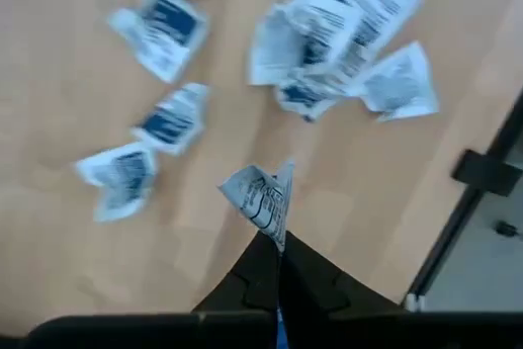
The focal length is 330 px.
For the small white packet at (172, 126) versus the white paper packet at (266, 199) in the camera frame, the vertical direction is up.
the small white packet at (172, 126) is the destination; in depth from the camera, the white paper packet at (266, 199) goes farther
To reach the small white packet at (172, 126), the white paper packet at (266, 199) would have to move horizontally in the image, toward the left.
